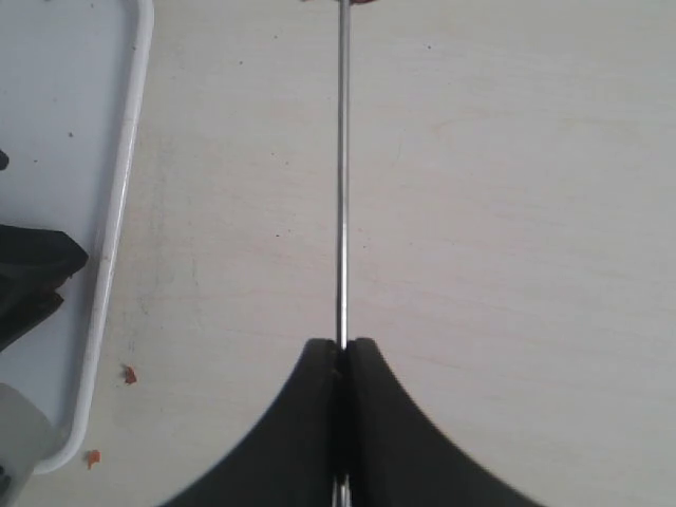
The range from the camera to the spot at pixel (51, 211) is 27 centimetres.
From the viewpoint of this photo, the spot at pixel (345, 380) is 10 centimetres away.
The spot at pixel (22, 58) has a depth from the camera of 28 centimetres.
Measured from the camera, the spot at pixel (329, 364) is 10 centimetres away.
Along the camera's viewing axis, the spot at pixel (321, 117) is 24 centimetres out.
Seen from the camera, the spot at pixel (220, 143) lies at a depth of 25 centimetres.
